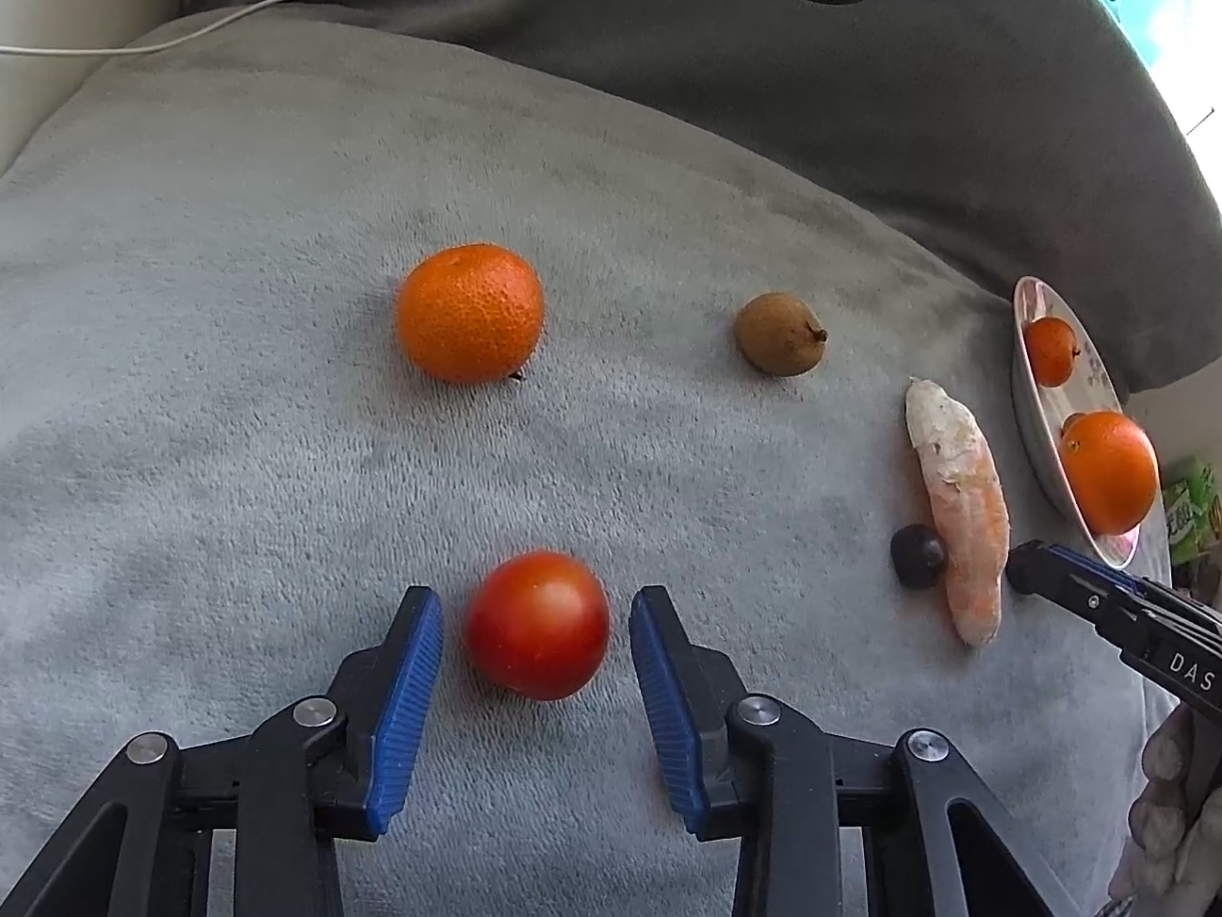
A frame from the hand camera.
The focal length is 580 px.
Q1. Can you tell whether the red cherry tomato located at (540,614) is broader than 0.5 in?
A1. yes

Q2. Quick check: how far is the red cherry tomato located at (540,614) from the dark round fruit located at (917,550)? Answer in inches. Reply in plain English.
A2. I get 5.5 in.

